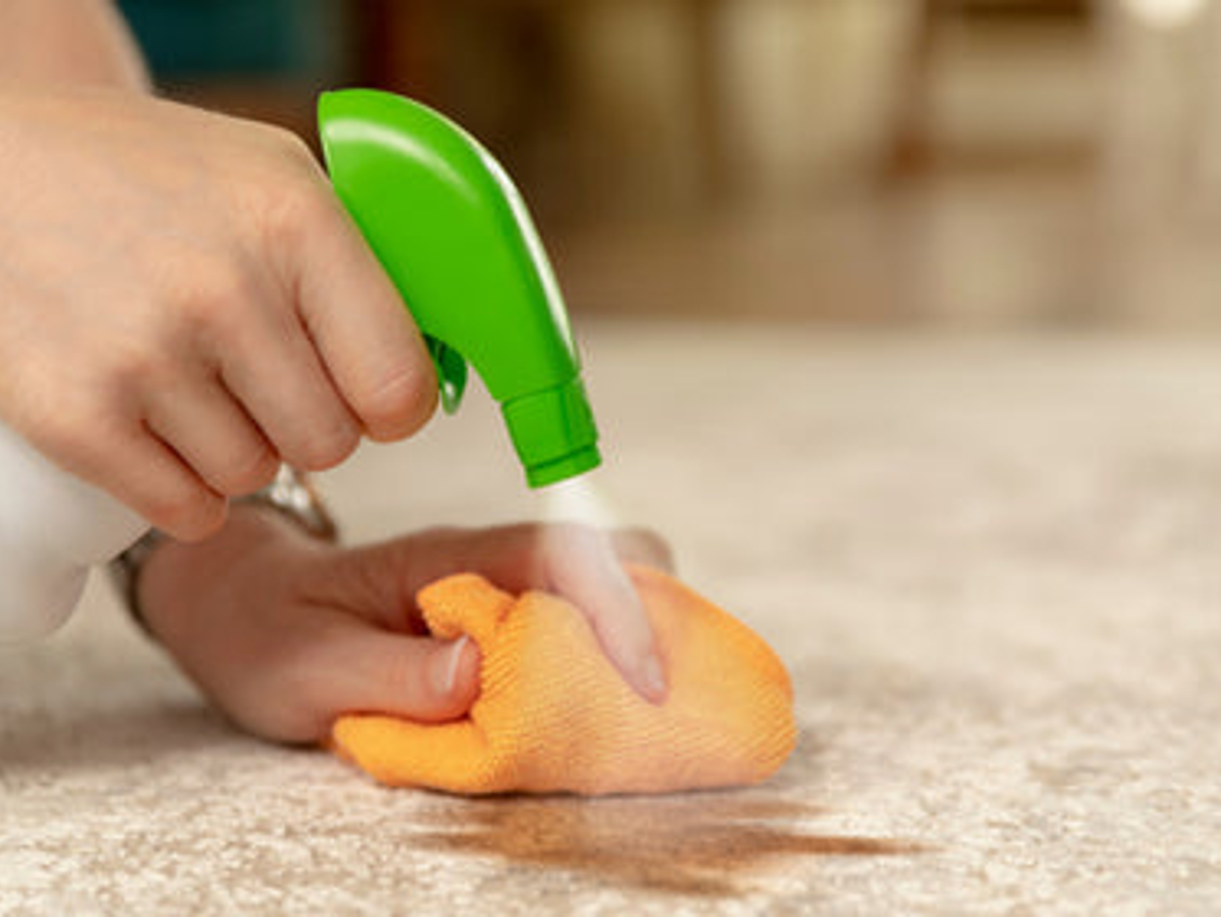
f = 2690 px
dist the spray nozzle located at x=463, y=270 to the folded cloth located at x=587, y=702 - 12.7 cm.
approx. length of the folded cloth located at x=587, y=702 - 12.6 cm.
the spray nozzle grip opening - 3.7 cm.
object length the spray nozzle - 11.4 cm.
